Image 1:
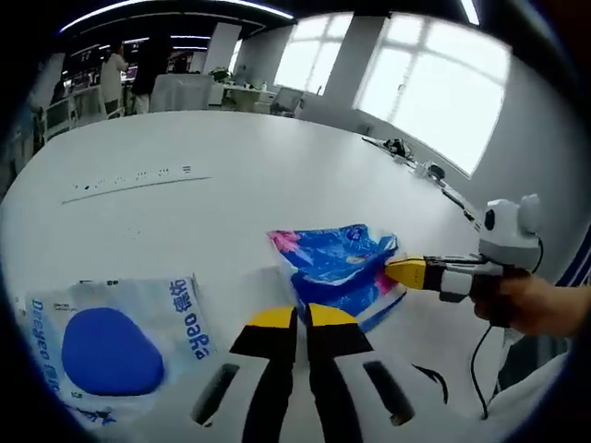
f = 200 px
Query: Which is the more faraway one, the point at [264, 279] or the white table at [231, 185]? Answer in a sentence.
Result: It's the white table at [231, 185].
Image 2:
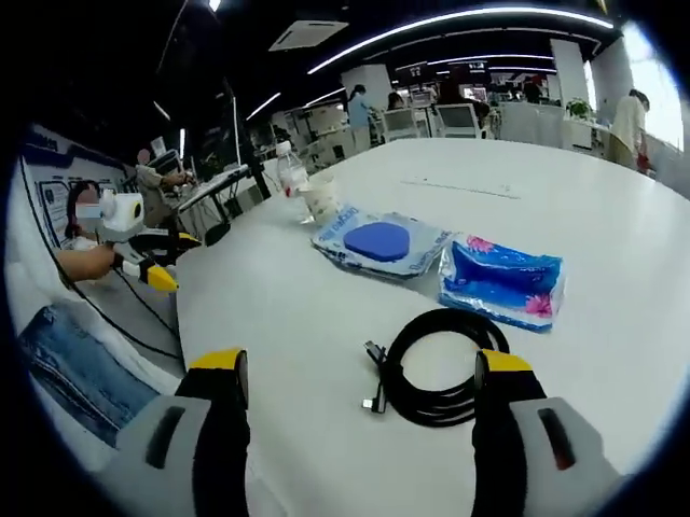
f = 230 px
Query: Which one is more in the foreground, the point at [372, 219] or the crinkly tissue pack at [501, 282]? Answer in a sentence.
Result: Pretty sure it's the crinkly tissue pack at [501, 282].
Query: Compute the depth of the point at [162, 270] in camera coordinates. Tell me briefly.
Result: 21.5 centimetres or so.
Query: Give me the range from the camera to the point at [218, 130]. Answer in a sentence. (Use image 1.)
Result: Its depth is about 48.4 centimetres.
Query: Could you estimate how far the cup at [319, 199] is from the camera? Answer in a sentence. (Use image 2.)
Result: The cup at [319, 199] sits about 39.9 centimetres away.
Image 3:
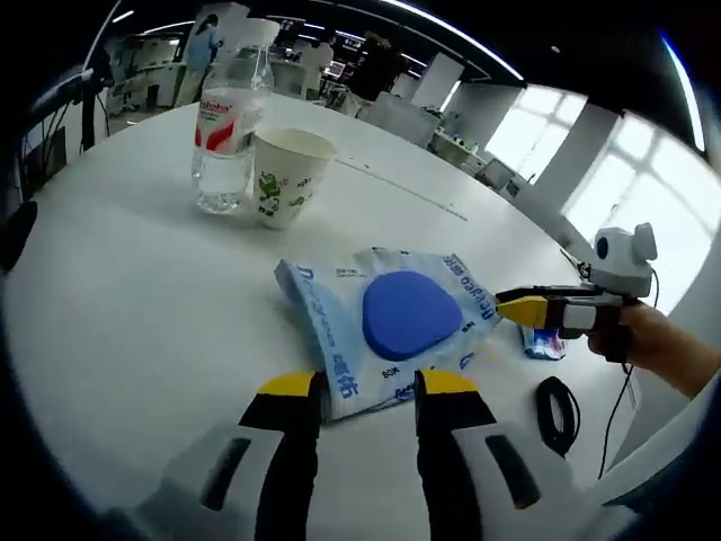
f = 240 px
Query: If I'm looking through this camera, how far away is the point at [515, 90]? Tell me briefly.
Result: Roughly 304.9 centimetres from the viewpoint.
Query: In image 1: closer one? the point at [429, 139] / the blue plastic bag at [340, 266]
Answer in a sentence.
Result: The blue plastic bag at [340, 266] sits closer.
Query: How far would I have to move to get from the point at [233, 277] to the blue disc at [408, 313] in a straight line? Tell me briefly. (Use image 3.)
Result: ~13.7 centimetres
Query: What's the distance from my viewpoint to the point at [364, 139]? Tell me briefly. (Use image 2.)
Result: 352.5 centimetres, roughly.
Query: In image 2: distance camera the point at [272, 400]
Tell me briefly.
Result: Depth: 17.0 centimetres.
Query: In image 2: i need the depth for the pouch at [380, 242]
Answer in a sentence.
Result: I'd estimate 31.8 centimetres.
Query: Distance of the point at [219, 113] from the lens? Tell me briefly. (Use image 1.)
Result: Looks like 66.6 centimetres.
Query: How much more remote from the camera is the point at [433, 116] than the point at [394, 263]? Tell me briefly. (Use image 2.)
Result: Around 176.2 centimetres deeper.
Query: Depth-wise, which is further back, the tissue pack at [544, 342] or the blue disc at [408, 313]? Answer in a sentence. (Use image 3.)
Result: The tissue pack is the more distant one.
